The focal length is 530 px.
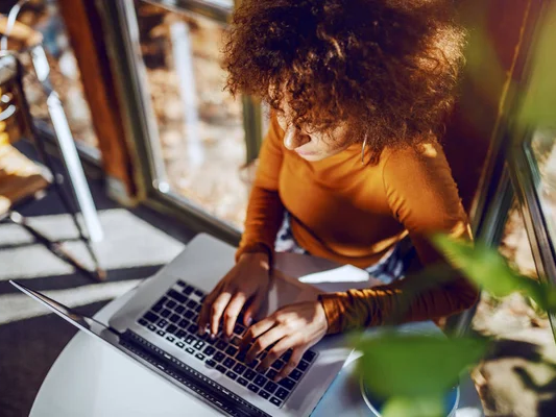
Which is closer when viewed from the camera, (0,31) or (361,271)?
(361,271)

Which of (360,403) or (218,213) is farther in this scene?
(218,213)

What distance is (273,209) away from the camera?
132 cm

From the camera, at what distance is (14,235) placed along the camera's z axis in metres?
2.27

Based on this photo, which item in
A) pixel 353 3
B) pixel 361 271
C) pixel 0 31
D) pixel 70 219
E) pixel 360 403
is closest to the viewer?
pixel 353 3

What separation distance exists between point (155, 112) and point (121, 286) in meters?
1.06

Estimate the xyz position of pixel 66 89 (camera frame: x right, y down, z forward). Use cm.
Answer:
(-115, -65, 288)

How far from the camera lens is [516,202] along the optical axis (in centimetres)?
117

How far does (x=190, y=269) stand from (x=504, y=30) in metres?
0.81

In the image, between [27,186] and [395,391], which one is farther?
[27,186]

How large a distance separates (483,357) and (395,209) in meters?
0.62

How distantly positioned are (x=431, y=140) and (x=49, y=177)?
1.52 metres

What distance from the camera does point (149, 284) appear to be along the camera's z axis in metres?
1.15

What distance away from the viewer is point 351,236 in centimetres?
119

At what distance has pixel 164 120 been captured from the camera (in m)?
2.77

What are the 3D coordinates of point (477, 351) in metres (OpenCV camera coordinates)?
(0.16, 0.12, 0.42)

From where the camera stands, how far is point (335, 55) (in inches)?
30.9

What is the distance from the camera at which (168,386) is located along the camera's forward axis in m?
1.01

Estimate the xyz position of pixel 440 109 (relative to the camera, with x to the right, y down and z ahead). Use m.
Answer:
(0.29, -0.18, 0.94)

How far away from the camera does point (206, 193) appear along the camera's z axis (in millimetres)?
2484

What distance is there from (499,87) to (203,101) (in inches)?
79.6

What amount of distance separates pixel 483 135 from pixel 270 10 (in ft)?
1.87

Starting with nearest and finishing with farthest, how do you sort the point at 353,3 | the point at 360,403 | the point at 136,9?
the point at 353,3
the point at 360,403
the point at 136,9
